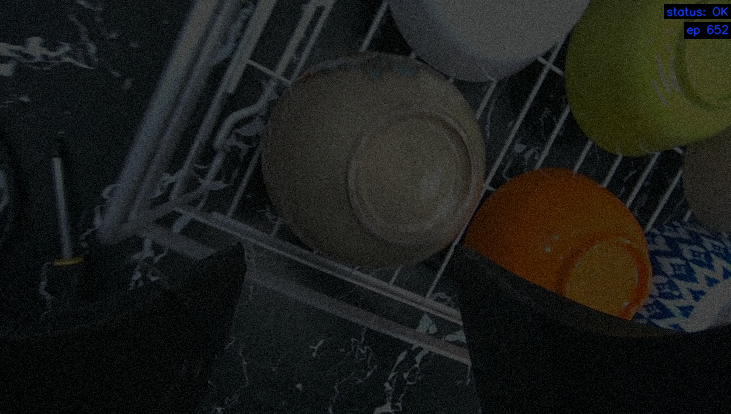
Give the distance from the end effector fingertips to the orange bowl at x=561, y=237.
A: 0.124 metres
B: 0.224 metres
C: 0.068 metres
A: 0.124 metres
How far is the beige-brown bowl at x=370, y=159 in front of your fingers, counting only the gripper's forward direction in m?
0.022 metres
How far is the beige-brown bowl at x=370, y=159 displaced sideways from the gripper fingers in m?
Right 0.010 metres
